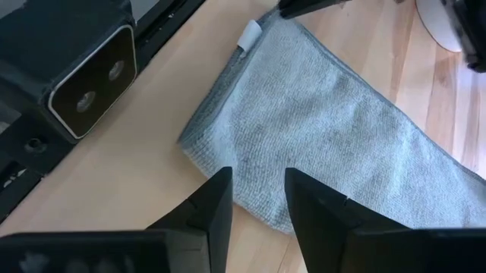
pre-approach TCP alignment for the small white tag located at (252, 32) = Left: 0.4 cm and up: 6.3 cm
the cloth located at (291, 113) lateral offset from jaws = Right: 2.1 cm
wrist image vertical delta from the tool axis to the cloth located at (291, 113) = Up: 1.4 cm
